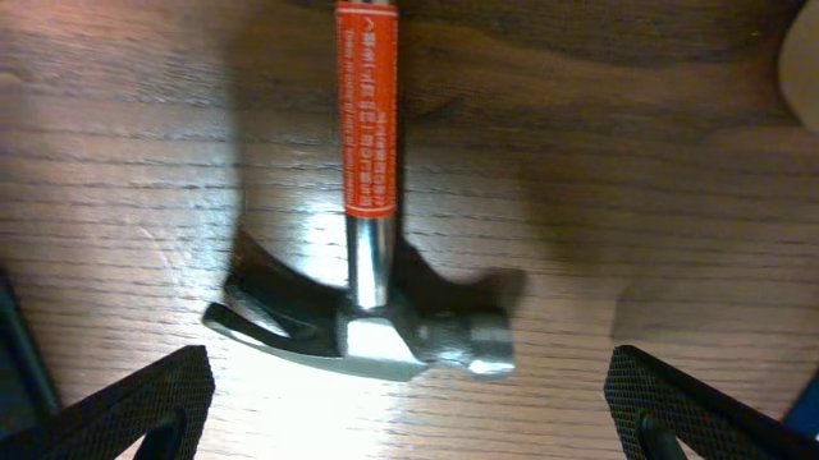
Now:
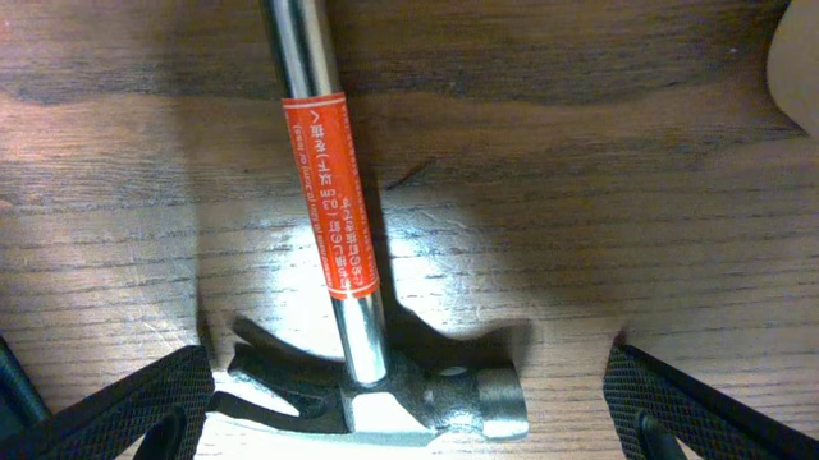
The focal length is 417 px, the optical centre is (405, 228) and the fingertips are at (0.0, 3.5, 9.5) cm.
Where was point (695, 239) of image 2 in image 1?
[687, 212]
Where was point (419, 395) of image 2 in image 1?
[414, 327]
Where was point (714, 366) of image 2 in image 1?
[682, 336]
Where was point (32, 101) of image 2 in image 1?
out of view
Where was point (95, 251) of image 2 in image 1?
[103, 143]
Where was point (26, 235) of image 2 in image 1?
[29, 117]
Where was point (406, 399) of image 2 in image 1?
[403, 328]
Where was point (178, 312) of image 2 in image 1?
[180, 221]
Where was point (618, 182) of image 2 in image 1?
[629, 145]
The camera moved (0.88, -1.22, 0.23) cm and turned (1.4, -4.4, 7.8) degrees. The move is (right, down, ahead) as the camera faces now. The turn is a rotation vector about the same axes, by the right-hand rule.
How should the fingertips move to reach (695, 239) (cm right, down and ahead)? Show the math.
In image 1: (687, 212)
Lens distortion: small
With the camera's turn undone = (687, 212) rotated by (-1.4, 4.4, -7.8) degrees = (731, 179)
Disparity in y = 179 - 239 = -60 px
Pixels from centre = 179 - 228 = -49 px
Depth = (focal length * move down - pixels from centre * move ahead) / disparity = (417 * (-1.22) - (-49) * 0.23) / (-60) = (-508.74 - (-11.27)) / (-60) = -497.47 / (-60) = 8.3 cm
Right of the camera = (x - centre x) * depth / focal length = (695 - 405) * 8.3 / 417 = 5.8 cm
Down from the camera = (y - centre y) * depth / focal length = (239 - 228) * 8.3 / 417 = 0.2 cm
Offset = (right, down, depth) - fingertips = (5.8, 0.2, 8.3) - (0.0, 3.5, 9.5) = (5.8, -3.3, -1.2) cm
Would closing now pinch that exact spot? no
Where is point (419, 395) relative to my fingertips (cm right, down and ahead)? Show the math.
In image 1: (414, 327)
Lens distortion: small
With the camera's turn undone = (414, 327) rotated by (-1.4, 4.4, -7.8) degrees = (460, 334)
Disparity in y = 334 - 395 = -61 px
Pixels from centre = 334 - 228 = 106 px
Depth = (focal length * move down - pixels from centre * move ahead) / disparity = (417 * (-1.22) - 106 * 0.23) / (-61) = (-508.74 - 24.38) / (-61) = -533.12 / (-61) = 8.7 cm
Right of the camera = (x - centre x) * depth / focal length = (419 - 405) * 8.7 / 417 = 0.3 cm
Down from the camera = (y - centre y) * depth / focal length = (395 - 228) * 8.7 / 417 = 3.5 cm
Offset = (right, down, depth) - fingertips = (0.3, 3.5, 8.7) - (0.0, 3.5, 9.5) = (0.3, 0.0, -0.8) cm
Would closing now pinch that exact spot? yes
